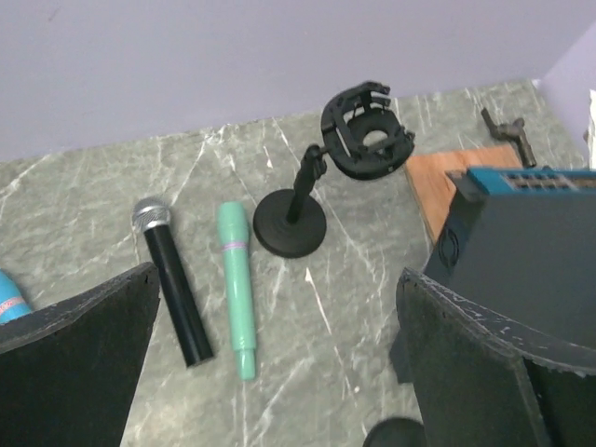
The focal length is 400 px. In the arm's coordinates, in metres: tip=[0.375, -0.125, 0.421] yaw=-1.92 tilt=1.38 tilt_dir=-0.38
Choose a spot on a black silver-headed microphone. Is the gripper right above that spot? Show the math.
Black silver-headed microphone: at (175, 289)
Spot straight below the gripper: (234, 390)
Offset right in the image ~ -0.084 m
Offset up in the image ~ 0.112 m
Image right, in the arm's axes = (cos(yaw), sin(yaw)) = (cos(-1.92), sin(-1.92)) = (-0.342, -0.940)
Image up, in the arm's axes = (-sin(yaw), cos(yaw)) = (0.940, -0.342)
Move = offset right * image right + offset up * image up = -0.084 * (-0.342, -0.940) + 0.112 * (0.940, -0.342) = (0.134, 0.041) m
Goal = tip + move = (0.375, -0.125) + (0.134, 0.041) = (0.509, -0.084) m
Length of the move = sqrt(0.134**2 + 0.041**2) = 0.140 m
Lined up (within 0.02 m)? 0.140 >= 0.02, so no
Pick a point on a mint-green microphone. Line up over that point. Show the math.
Mint-green microphone: at (236, 279)
Spot straight below the gripper: (234, 390)
Offset right in the image ~ -0.010 m
Offset up in the image ~ 0.130 m
Image right, in the arm's axes = (cos(yaw), sin(yaw)) = (cos(-1.92), sin(-1.92)) = (-0.342, -0.940)
Image up, in the arm's axes = (-sin(yaw), cos(yaw)) = (0.940, -0.342)
Move = offset right * image right + offset up * image up = -0.010 * (-0.342, -0.940) + 0.130 * (0.940, -0.342) = (0.126, -0.035) m
Goal = tip + move = (0.375, -0.125) + (0.126, -0.035) = (0.501, -0.160) m
Length of the move = sqrt(0.126**2 + (-0.035)**2) = 0.131 m
Lined up before moving (within 0.02 m)? 0.131 >= 0.02, so no
